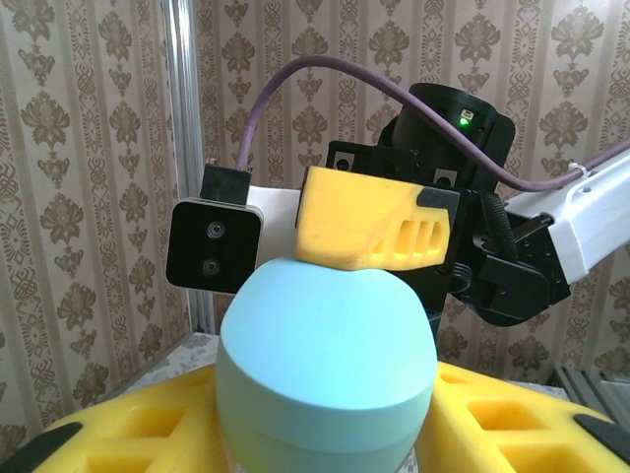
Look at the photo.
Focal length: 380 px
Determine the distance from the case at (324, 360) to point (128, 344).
29.0 in.

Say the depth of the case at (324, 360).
2.4 in.

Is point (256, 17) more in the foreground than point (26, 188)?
No.

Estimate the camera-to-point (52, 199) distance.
20.9 in.

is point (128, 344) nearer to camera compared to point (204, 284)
No.

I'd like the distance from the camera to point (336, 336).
2.6 in.

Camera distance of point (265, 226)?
7.6 in.

